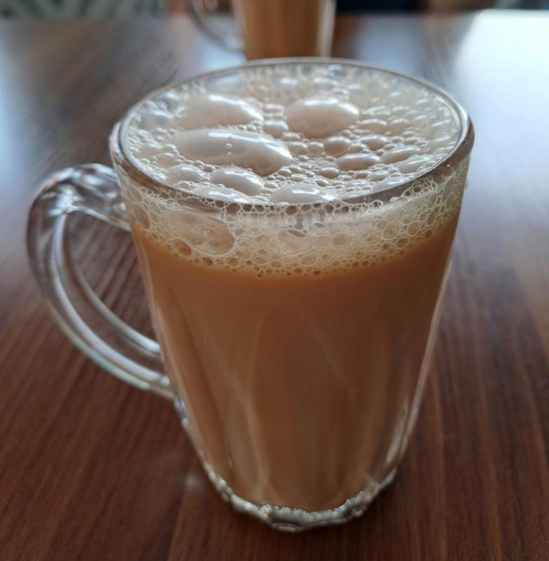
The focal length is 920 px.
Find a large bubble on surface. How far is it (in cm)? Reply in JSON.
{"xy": [233, 149], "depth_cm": 21.1}
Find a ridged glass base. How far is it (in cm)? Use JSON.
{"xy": [279, 511], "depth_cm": 23.7}
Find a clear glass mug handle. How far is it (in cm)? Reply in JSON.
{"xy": [73, 284], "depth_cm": 25.1}
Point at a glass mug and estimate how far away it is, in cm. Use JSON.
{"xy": [268, 312], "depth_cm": 19.6}
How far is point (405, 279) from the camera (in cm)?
19.9
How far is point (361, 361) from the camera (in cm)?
21.0
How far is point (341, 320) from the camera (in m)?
0.20
